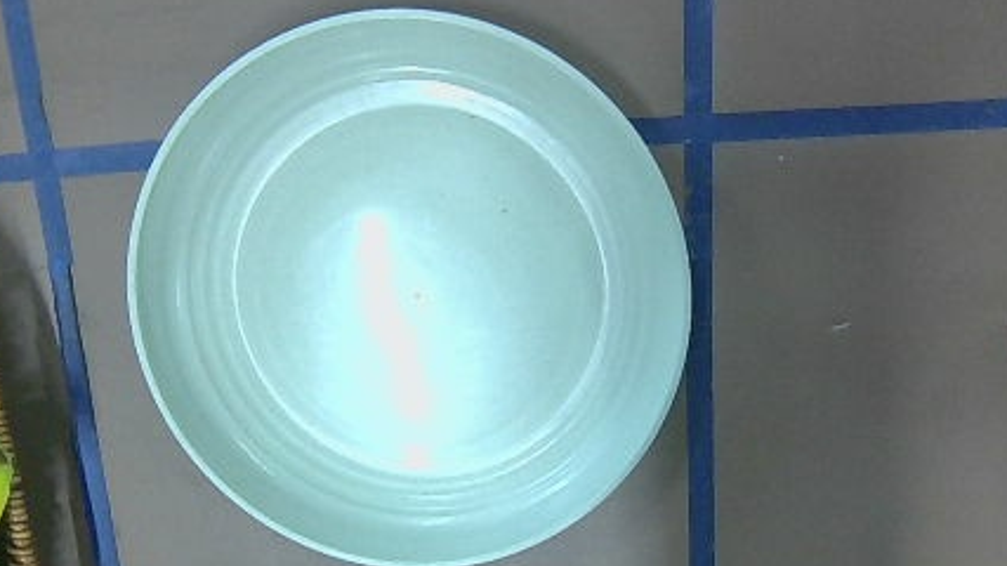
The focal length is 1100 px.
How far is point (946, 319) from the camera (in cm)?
39.9
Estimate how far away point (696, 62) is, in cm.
37.9
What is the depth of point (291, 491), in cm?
40.8
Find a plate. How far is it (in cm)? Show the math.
Pixel: (413, 300)
Opposite edges: (128, 288), (689, 288)
Apparent span = 689 - 128 = 561 px
Real span ~ 19.4 cm
Depth = focal length * real span / apparent span = 1100 * 19.4 / 561 = 38.0 cm
